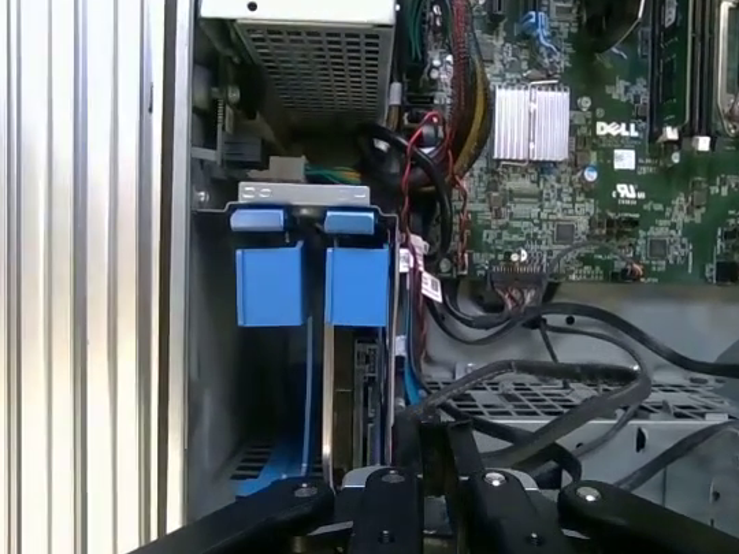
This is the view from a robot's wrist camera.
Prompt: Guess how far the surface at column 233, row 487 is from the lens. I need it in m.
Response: 0.217 m.

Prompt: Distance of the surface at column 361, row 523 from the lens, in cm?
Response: 9.2 cm.

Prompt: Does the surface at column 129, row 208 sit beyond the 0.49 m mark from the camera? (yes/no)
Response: No.

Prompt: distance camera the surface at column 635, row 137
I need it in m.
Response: 0.321 m.

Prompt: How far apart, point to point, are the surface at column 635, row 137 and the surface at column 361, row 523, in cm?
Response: 30.8 cm.

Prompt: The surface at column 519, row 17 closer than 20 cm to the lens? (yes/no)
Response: No.

